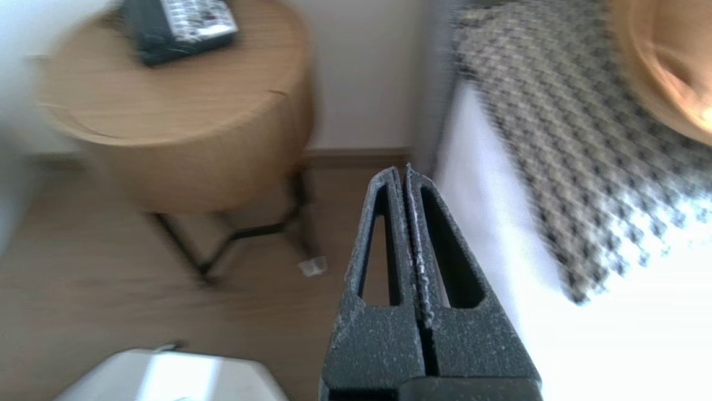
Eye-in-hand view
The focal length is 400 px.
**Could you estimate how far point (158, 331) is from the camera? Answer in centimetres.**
97.7

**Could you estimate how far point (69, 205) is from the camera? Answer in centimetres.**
116.8

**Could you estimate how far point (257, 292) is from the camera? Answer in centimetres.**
99.2

